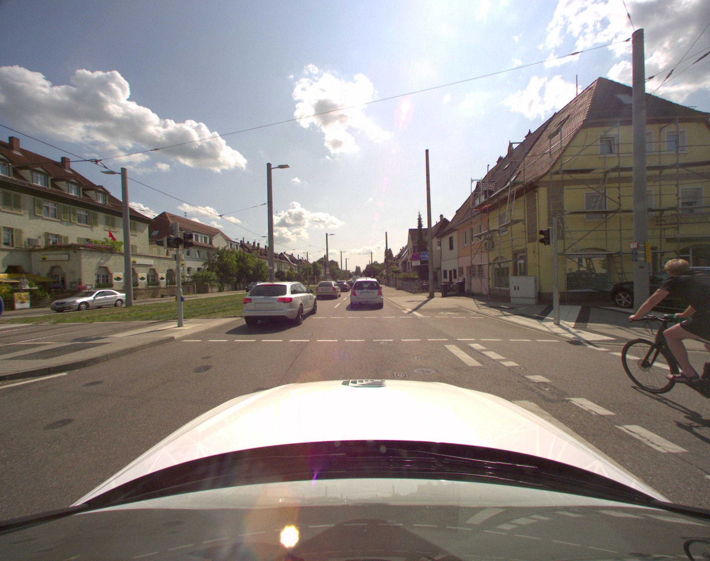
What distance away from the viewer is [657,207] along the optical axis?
1247cm

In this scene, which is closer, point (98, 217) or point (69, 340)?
point (69, 340)

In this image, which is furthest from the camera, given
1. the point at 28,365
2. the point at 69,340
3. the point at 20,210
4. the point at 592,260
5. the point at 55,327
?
the point at 20,210

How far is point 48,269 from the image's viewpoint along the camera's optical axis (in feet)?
77.9

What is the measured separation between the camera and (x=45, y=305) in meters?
21.0

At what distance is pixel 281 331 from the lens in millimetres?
8027

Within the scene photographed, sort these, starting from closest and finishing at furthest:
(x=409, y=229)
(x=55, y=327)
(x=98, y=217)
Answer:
(x=55, y=327) < (x=98, y=217) < (x=409, y=229)

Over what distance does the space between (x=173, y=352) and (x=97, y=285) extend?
2817 centimetres

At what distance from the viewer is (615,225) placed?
44.1ft

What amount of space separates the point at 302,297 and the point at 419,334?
14.6ft

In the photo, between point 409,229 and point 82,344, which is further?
point 409,229

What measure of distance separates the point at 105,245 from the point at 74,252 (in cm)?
323

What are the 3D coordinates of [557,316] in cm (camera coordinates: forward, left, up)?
(865, -643, -121)

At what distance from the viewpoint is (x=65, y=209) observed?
26.5m

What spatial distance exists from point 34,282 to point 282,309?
27.2 m

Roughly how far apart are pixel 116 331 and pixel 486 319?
1292 centimetres

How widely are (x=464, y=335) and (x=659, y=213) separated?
47.5 ft

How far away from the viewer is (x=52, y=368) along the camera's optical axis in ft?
14.6

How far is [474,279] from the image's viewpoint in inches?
873

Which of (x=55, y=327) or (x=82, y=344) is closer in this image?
(x=82, y=344)

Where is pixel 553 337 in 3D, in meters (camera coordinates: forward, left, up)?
(7.04, -5.12, -1.54)

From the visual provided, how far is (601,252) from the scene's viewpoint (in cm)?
1361

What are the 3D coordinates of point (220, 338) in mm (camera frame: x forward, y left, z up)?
(7190, 3763, -1588)
